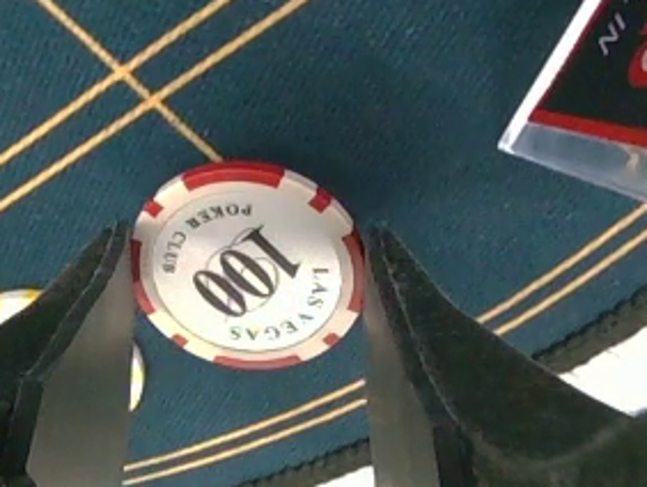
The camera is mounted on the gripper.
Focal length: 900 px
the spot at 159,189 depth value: 14.7 cm
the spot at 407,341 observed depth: 9.7 cm
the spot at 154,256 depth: 15.1 cm
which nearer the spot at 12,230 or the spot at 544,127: the spot at 544,127
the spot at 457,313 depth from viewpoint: 10.6 cm
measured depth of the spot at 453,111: 14.8 cm
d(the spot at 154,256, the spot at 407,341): 6.6 cm
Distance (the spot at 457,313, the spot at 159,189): 6.2 cm
